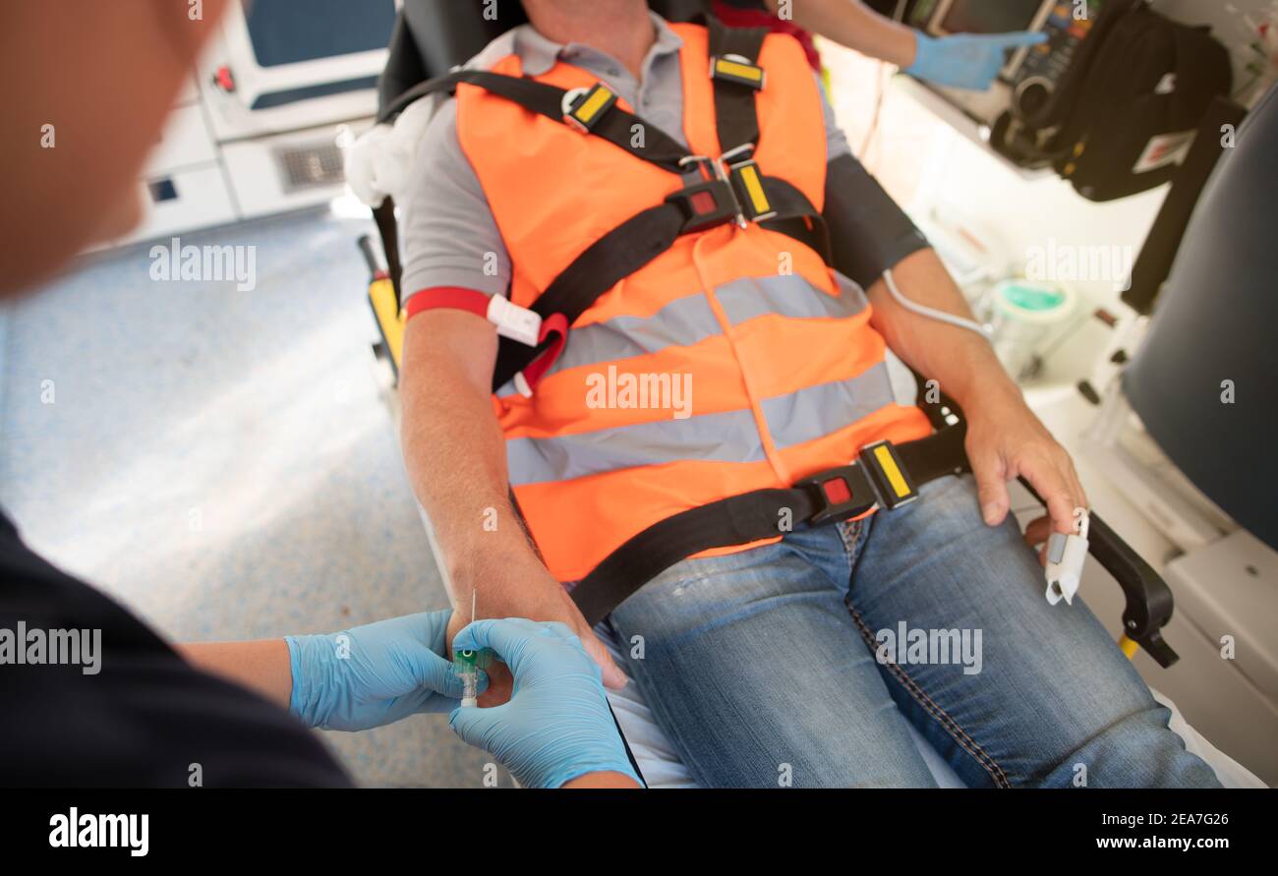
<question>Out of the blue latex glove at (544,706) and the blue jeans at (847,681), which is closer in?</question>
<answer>The blue latex glove is the nearer one.</answer>
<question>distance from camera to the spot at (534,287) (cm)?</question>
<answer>Depth: 80.2 cm.</answer>
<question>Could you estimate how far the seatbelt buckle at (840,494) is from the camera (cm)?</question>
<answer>Looks like 73.6 cm.</answer>
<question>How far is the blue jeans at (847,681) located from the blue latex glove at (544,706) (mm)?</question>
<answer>Approximately 239 mm.</answer>
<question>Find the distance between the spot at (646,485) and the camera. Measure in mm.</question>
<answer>It's roughly 728 mm from the lens.</answer>
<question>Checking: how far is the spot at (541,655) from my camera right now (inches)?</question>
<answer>Roughly 22.9 in.</answer>
